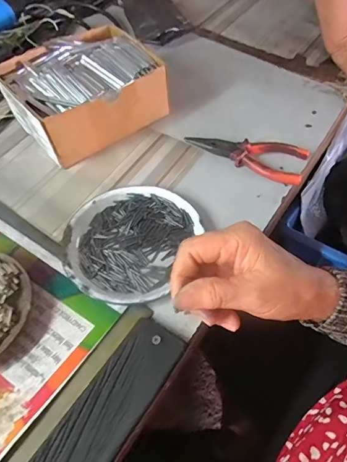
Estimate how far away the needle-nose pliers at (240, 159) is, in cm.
44.8
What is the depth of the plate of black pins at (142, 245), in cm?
37.6
